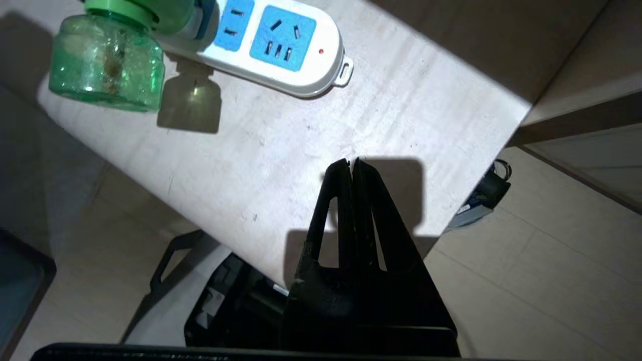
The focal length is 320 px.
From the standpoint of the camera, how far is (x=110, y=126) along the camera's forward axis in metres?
0.25

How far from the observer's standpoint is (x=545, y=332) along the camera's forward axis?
0.91 meters

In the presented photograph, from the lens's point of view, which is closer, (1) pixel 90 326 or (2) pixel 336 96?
(2) pixel 336 96

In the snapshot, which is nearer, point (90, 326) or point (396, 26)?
point (396, 26)

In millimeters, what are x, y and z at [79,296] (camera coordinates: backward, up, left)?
(-1177, -421, 895)

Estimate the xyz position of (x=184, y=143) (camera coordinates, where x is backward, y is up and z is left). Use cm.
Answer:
(-24.5, 2.9, 10.5)

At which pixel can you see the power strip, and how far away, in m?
(281, 47), 0.201 m

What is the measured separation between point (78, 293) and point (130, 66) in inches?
54.63

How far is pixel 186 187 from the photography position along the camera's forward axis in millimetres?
245

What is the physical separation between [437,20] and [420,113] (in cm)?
6.6

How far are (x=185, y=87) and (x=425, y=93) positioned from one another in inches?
6.97

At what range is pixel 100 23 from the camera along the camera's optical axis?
13.9 centimetres

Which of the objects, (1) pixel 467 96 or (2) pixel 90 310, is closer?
(1) pixel 467 96

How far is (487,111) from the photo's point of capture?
21.7 centimetres

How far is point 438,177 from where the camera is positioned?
0.723 feet

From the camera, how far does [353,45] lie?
227mm

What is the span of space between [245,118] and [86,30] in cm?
11.0

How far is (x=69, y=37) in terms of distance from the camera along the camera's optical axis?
0.457ft
